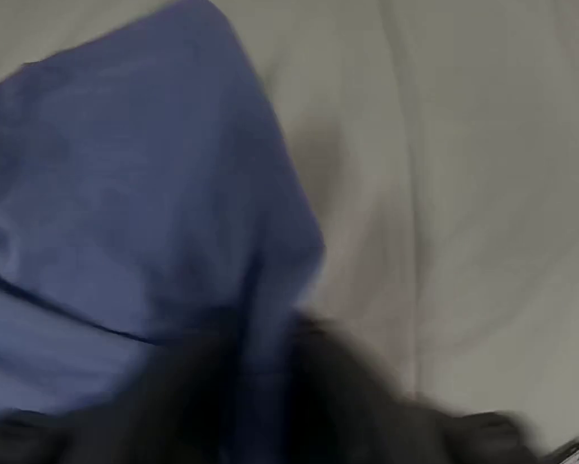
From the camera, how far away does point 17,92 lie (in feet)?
0.41

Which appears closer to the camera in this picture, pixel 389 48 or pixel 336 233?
pixel 336 233

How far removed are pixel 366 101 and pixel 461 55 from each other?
0.08 metres

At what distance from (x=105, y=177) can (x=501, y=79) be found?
21.8cm

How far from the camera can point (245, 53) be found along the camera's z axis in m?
0.14

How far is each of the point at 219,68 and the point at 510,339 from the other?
7.22 inches

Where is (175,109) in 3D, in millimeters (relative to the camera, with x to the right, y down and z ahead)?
(-52, -55, 131)

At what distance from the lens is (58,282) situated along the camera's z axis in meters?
0.12

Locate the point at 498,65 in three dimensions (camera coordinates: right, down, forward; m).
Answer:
(0.131, -0.093, 0.150)

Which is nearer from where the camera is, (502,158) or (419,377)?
(419,377)

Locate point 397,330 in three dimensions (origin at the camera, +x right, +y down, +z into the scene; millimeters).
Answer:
(40, 38, 114)

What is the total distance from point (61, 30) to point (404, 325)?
0.25 m

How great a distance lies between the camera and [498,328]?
0.382 ft

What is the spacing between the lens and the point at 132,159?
0.410ft

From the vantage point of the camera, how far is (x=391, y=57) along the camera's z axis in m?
0.14

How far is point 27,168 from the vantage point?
0.389 ft

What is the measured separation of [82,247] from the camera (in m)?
0.12

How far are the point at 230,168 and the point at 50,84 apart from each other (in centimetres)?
11.9

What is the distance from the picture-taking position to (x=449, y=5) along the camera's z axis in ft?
0.53

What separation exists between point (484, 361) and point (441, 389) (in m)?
0.02
